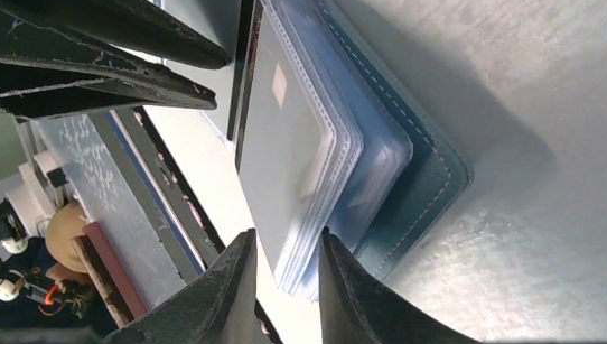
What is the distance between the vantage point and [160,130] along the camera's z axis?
12.15 inches

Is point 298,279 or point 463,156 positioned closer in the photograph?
point 463,156

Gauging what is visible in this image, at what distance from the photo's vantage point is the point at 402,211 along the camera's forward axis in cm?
13.9

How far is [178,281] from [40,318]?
74.5cm

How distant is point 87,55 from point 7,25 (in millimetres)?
22

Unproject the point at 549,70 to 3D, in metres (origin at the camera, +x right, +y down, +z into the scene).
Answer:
(0.049, -0.020, 0.098)

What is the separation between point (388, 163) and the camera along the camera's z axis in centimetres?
11.9

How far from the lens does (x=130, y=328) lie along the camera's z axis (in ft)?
0.25

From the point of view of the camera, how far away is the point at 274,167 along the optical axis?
0.533 ft

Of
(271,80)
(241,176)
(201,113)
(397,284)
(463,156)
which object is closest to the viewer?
(463,156)

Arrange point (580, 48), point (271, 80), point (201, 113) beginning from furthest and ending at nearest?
1. point (201, 113)
2. point (271, 80)
3. point (580, 48)

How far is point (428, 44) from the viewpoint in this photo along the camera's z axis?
118 millimetres

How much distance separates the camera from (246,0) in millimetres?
155

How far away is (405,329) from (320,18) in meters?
0.09

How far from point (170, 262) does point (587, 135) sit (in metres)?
0.39

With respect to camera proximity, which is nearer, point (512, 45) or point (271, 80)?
point (512, 45)

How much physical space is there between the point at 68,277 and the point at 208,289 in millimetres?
946

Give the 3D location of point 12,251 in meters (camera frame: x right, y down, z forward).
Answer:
(-0.623, 0.171, 1.008)

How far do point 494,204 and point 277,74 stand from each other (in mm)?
72

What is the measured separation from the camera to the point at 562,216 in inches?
4.34

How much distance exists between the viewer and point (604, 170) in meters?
0.10

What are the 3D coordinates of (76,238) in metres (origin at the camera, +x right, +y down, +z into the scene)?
(-0.326, 0.095, 0.681)

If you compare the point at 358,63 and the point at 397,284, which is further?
the point at 397,284
